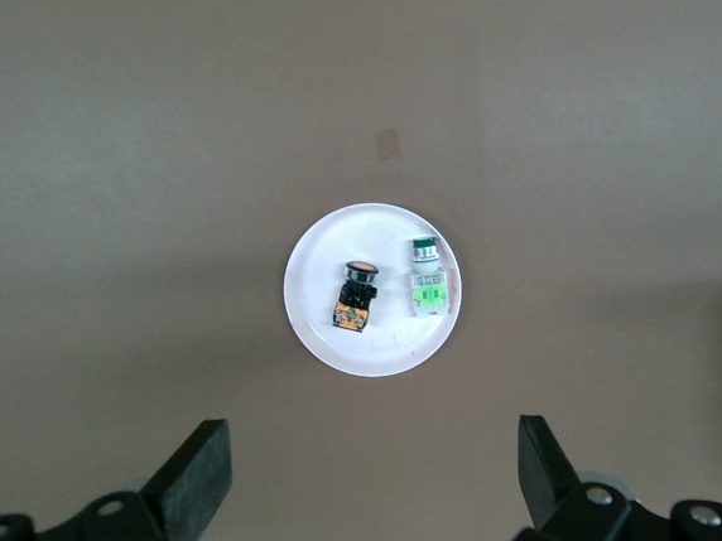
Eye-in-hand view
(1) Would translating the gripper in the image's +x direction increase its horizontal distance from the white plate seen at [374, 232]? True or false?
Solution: true
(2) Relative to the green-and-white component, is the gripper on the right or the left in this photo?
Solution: left
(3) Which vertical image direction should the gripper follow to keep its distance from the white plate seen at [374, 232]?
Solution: down
